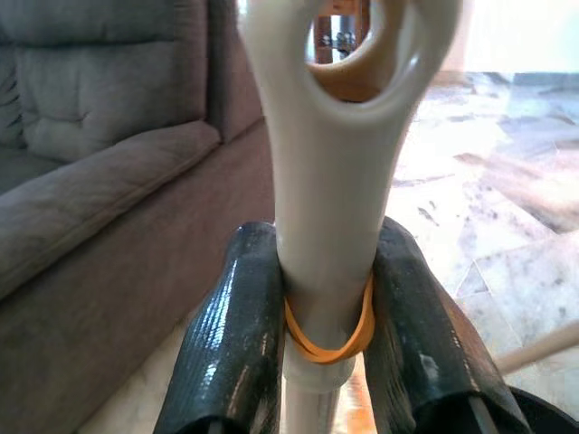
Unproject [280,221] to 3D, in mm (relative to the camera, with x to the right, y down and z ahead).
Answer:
(-2, 1, 70)

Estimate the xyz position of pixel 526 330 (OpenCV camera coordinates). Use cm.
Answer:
(57.5, 28.1, 90.9)

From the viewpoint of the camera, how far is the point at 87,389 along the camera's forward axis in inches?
29.92

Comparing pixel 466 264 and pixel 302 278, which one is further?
pixel 466 264

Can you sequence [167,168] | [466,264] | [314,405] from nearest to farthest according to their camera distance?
1. [314,405]
2. [167,168]
3. [466,264]

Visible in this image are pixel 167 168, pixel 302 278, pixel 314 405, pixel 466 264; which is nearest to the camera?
pixel 302 278

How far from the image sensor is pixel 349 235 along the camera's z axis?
0.066 metres

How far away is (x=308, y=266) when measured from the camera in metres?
0.070

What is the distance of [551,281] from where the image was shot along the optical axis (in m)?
1.021

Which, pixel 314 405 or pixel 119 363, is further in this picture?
pixel 119 363

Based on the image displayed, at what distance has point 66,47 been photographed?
92.3 centimetres

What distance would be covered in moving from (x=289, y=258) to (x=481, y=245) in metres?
1.256

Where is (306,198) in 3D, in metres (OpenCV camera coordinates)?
(0.002, -0.003, 0.063)

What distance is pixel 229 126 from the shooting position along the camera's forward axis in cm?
92.1

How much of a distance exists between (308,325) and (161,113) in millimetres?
853

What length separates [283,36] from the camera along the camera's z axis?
0.071 m

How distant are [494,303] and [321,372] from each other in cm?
106.0

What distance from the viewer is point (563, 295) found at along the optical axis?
980 millimetres

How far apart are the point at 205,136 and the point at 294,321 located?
2.769 feet

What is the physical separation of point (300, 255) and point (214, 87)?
89.7 cm

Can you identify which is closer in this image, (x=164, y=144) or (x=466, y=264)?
(x=164, y=144)

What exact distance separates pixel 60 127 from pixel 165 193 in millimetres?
446

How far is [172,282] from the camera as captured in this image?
2.824ft
